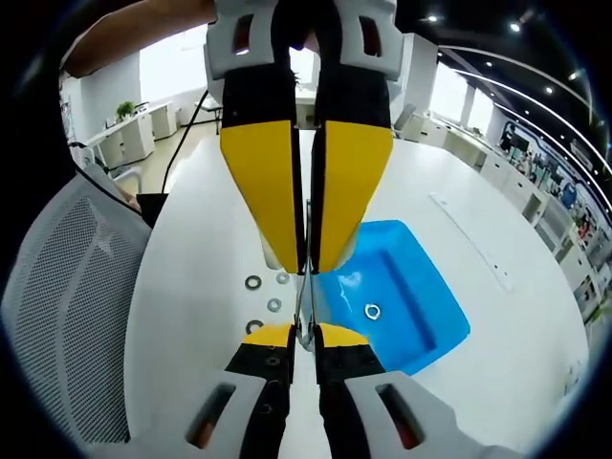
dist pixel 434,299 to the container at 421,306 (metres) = 0.023
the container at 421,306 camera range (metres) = 0.200
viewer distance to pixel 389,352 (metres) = 0.167
